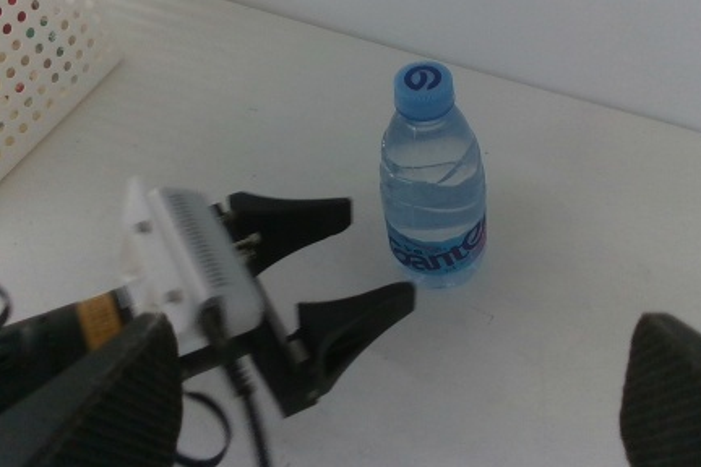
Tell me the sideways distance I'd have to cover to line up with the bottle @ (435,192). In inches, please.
1.4 in to the right.

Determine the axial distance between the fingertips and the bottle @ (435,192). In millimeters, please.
278 mm.

